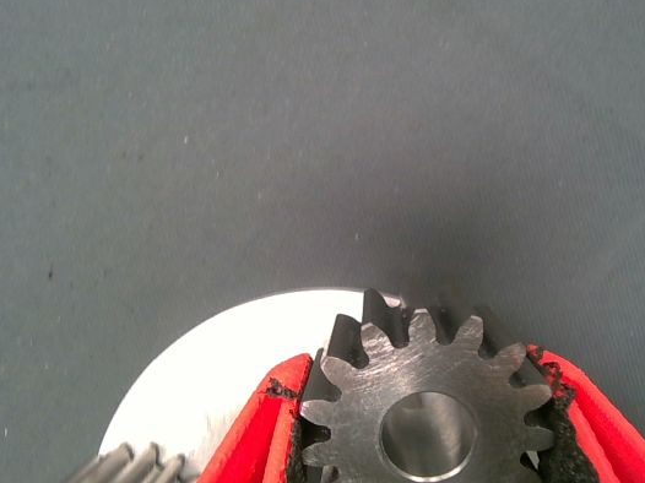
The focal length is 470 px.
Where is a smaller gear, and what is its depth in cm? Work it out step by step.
Position in the image: (347, 408)
Edge pixels: (303, 395), (531, 452)
Span in pixels = sqrt((531 - 303)^2 + (452 - 395)^2) = 235 px
True span: about 3.9 cm
Depth = focal length * true span / span in pixels = 470 * 3.9 / 235 = 7.8 cm
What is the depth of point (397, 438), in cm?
7.9
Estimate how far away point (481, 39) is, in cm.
12.6
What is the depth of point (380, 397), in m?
0.074
